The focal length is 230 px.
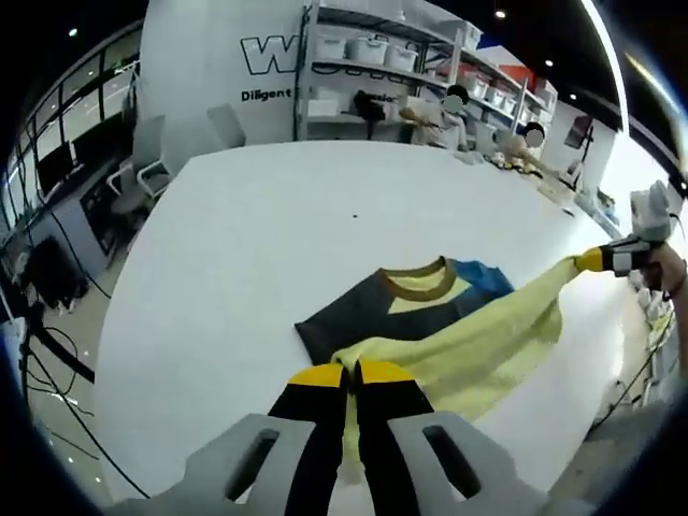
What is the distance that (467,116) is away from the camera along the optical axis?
8.668 feet

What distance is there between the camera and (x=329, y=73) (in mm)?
1868

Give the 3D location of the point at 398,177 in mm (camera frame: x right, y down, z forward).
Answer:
(142, -232, 626)

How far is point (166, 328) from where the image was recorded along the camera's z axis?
218mm

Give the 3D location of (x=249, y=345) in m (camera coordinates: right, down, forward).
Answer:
(-0.114, 0.100, 0.229)

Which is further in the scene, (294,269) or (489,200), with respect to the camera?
(489,200)

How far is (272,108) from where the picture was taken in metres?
1.930

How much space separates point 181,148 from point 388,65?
2.176 m

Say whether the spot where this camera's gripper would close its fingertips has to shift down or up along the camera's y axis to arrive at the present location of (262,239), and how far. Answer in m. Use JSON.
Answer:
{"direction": "up", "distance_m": 0.082}

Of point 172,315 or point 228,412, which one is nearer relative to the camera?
point 228,412

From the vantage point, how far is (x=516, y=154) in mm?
1173

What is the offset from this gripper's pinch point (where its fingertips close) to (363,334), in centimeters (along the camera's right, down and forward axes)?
(1.9, 3.9, 12.9)

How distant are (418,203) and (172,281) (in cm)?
52.8

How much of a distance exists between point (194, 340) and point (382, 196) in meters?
0.473

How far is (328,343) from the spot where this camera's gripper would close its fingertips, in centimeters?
12.8

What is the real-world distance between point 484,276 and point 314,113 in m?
1.873

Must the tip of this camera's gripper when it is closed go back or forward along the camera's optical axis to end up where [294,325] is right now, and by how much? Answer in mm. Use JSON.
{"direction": "forward", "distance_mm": 134}

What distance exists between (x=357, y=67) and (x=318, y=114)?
40.20 inches

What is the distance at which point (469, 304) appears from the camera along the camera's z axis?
0.295 m

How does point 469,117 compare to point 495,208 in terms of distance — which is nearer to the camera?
point 495,208

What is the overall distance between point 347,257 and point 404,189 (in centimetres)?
31.2

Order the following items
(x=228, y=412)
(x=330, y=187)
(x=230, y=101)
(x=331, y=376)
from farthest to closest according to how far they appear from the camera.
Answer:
(x=230, y=101) > (x=330, y=187) > (x=228, y=412) > (x=331, y=376)

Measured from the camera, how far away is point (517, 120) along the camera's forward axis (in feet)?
7.134

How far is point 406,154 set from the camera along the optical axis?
0.843 meters

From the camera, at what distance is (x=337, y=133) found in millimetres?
2177

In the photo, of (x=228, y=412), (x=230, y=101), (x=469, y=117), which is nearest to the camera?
(x=228, y=412)

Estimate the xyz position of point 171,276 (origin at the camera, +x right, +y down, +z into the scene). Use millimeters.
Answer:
(-283, 30, 280)
